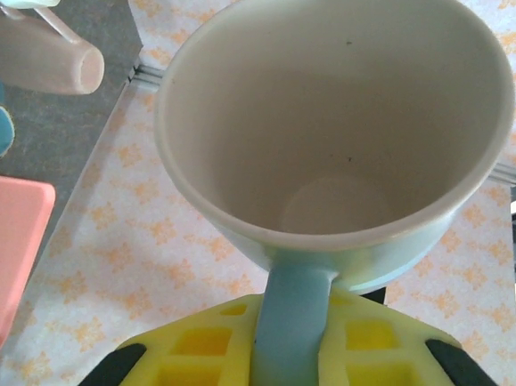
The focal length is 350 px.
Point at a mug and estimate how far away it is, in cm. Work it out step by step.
Pixel: (45, 57)
Edges: (49, 93), (53, 13)
Apparent span = √((53 − 49)² + (93 − 13)²) = 80 px
Actual span ≈ 8.6 cm
Depth = focal length × actual span / apparent span = 350 × 8.6 / 80 = 37.6 cm
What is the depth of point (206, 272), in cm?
69.9
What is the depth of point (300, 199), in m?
0.156
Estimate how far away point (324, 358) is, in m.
0.060
